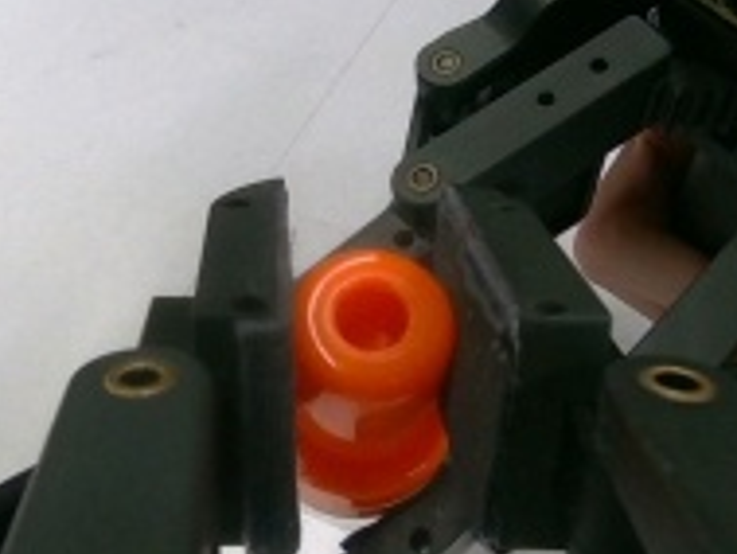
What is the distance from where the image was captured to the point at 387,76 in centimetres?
35.0

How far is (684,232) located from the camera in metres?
0.187

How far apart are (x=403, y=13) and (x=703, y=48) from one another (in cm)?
26.3

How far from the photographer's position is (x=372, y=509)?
10.3 cm

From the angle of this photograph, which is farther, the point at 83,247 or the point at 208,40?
the point at 208,40

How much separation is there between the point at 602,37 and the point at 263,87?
0.207 m

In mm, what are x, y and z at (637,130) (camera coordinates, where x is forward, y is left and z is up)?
(150, -46, 25)

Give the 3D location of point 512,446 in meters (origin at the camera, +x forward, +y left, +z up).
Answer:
(0.085, -0.014, -0.017)

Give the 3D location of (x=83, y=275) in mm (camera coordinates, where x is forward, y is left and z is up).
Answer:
(248, 85, 1)

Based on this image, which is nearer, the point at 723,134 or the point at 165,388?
the point at 165,388

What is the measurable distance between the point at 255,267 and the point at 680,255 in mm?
121

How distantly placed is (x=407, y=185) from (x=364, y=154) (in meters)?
0.181

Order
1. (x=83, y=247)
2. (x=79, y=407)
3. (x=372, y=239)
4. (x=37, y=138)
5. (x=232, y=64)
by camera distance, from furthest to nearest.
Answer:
(x=232, y=64)
(x=37, y=138)
(x=83, y=247)
(x=372, y=239)
(x=79, y=407)

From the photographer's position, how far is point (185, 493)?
0.197 feet

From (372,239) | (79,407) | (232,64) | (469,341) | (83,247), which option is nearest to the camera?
(79,407)

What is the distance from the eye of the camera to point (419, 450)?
10.3cm

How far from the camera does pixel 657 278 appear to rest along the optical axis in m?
0.183

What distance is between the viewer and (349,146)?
31.4 centimetres

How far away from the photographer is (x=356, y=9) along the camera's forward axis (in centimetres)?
38.2

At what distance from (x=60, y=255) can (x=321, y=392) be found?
179 mm

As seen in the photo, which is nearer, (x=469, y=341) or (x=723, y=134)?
(x=469, y=341)

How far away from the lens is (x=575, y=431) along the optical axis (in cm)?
8.3

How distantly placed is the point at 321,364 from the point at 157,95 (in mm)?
243
